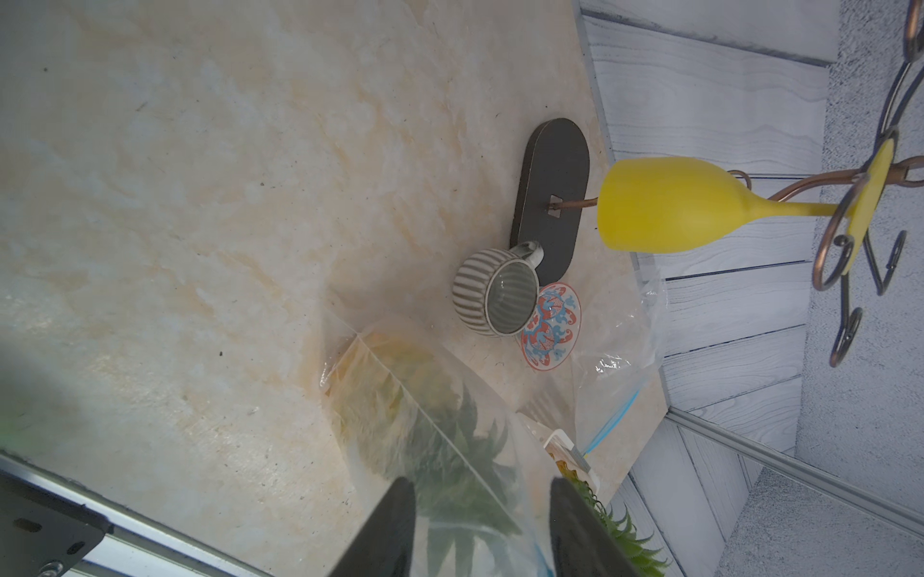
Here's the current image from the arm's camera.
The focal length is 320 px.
gripper aperture needed for the striped mug at <495, 275>?
0.106 metres.
